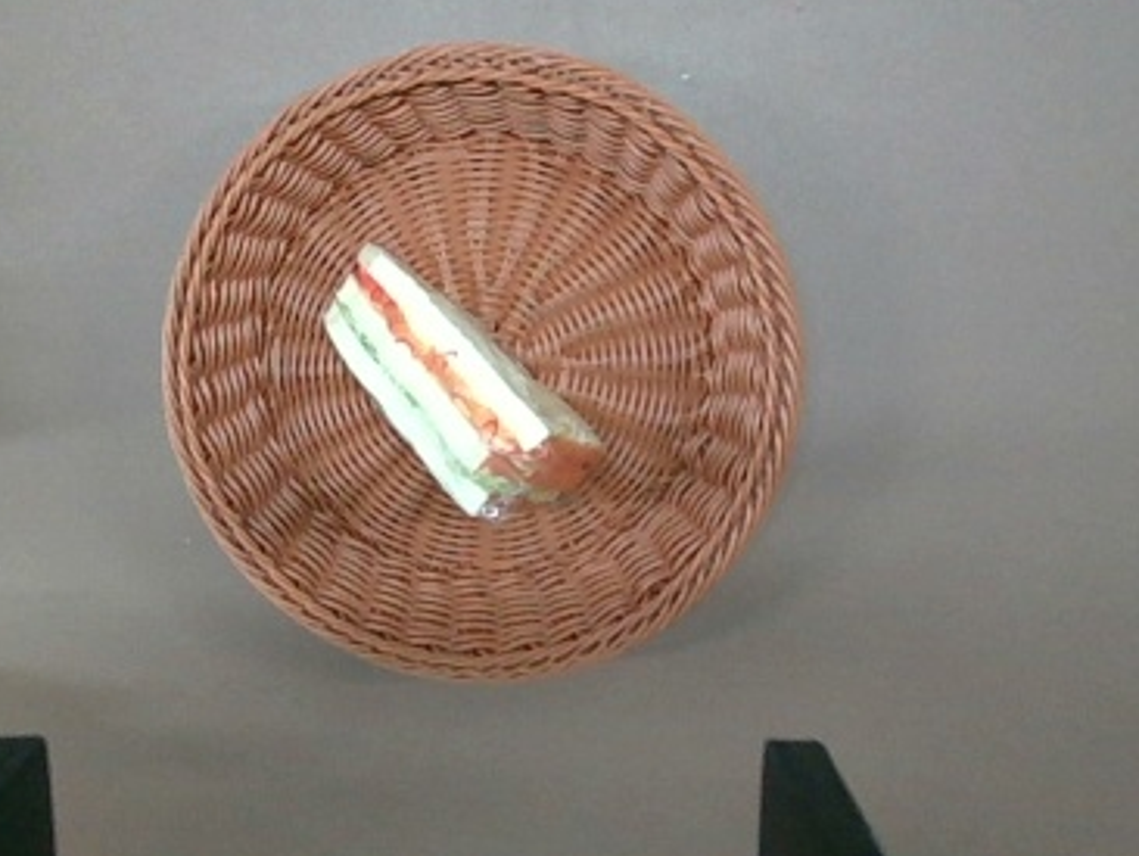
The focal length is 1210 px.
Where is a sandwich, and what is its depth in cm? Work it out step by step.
Location: (452, 390)
Edge pixels: (404, 441), (492, 344)
Apparent span = √((492 − 404)² + (441 − 344)²) = 131 px
True span ≈ 5.6 cm
Distance from the camera = focal length × true span / apparent span = 1210 × 5.6 / 131 = 51.7 cm
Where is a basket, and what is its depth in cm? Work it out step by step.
Location: (250, 449)
Edge pixels: (163, 361), (801, 361)
Apparent span = 801 − 163 = 638 px
True span ≈ 29.2 cm
Distance from the camera = focal length × true span / apparent span = 1210 × 29.2 / 638 = 55.4 cm
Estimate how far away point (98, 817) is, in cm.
64.7
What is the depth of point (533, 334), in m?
0.59
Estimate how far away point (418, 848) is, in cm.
64.0
